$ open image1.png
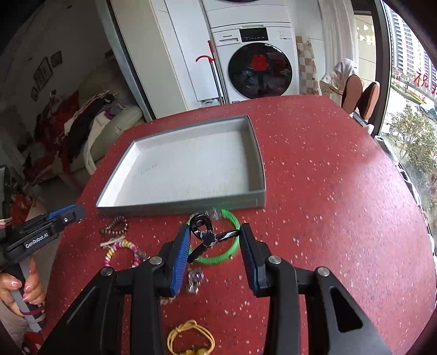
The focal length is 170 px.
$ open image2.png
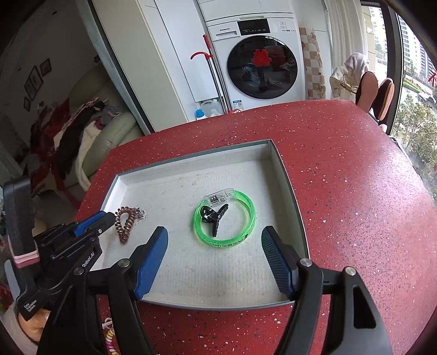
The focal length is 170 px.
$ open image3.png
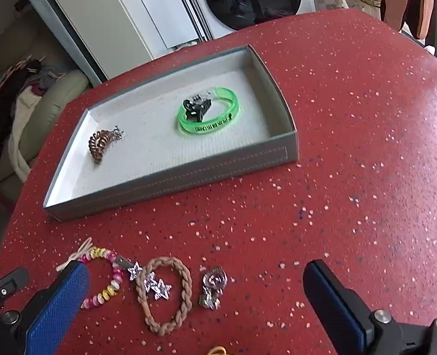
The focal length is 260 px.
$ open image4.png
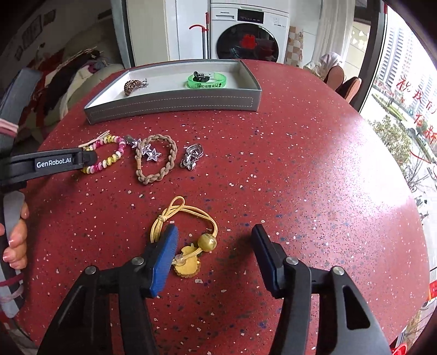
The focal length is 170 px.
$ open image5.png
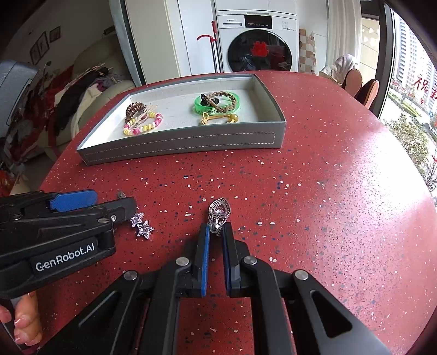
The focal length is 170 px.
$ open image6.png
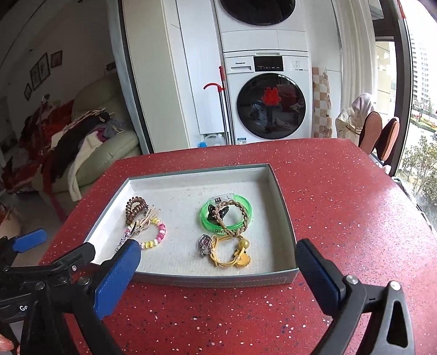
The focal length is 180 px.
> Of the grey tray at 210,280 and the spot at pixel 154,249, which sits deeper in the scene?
Given the grey tray at 210,280 and the spot at pixel 154,249, the farther one from the lens is the spot at pixel 154,249.
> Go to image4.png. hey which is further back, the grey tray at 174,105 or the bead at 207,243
Seen from the camera, of the grey tray at 174,105 and the bead at 207,243 the further one is the grey tray.
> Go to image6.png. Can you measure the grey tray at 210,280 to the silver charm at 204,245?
The real-world distance between the grey tray at 210,280 and the silver charm at 204,245 is approximately 6.7cm.
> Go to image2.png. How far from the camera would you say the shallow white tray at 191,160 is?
The camera is separated from the shallow white tray at 191,160 by 26.5cm.
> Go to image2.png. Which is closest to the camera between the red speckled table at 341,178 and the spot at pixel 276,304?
Between the red speckled table at 341,178 and the spot at pixel 276,304, the one closer to the camera is the spot at pixel 276,304.
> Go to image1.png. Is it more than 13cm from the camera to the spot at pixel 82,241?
yes
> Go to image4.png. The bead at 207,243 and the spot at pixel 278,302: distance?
The estimated distance from the spot at pixel 278,302 to the bead at 207,243 is 7.1cm.
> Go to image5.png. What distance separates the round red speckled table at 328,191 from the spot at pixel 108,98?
Going straight from the round red speckled table at 328,191 to the spot at pixel 108,98 covers 108.6cm.
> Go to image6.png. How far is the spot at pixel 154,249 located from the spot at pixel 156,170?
The distance separating the spot at pixel 154,249 and the spot at pixel 156,170 is roughly 25.1cm.
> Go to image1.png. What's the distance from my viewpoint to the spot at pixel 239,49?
From the lens, the spot at pixel 239,49 is about 90.5cm away.
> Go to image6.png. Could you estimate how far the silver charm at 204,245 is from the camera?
Measured from the camera, the silver charm at 204,245 is 22.8cm away.
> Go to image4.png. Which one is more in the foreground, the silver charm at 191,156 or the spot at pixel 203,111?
Of the silver charm at 191,156 and the spot at pixel 203,111, the camera is closer to the silver charm at 191,156.
